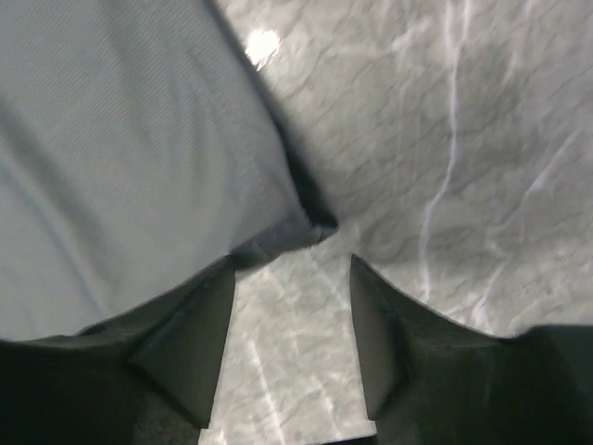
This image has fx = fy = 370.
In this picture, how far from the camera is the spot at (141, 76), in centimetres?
13.9 centimetres
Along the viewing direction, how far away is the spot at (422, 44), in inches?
4.5 inches
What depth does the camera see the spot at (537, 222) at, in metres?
0.131 metres
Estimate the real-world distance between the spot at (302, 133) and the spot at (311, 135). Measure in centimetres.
0.4 centimetres
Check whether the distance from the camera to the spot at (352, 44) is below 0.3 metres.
yes
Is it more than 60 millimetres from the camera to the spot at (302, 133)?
yes
